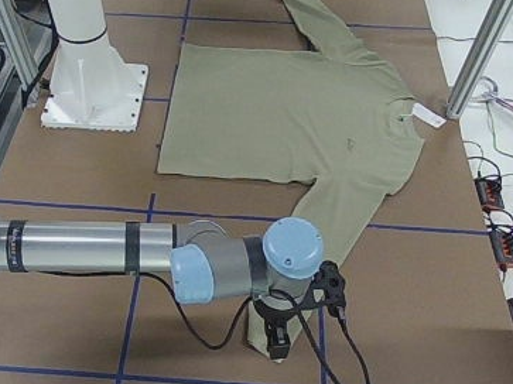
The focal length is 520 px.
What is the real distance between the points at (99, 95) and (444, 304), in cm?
100.7
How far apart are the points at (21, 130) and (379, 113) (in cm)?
97.6
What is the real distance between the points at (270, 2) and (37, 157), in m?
0.965
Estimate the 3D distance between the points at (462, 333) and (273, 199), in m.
0.508
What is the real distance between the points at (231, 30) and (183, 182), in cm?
66.4
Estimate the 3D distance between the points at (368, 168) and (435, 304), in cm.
38.8
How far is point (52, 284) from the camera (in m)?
1.140
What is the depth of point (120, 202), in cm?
126.7
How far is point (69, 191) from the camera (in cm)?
129.0
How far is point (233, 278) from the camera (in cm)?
65.0
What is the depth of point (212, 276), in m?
0.645
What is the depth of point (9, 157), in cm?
134.5
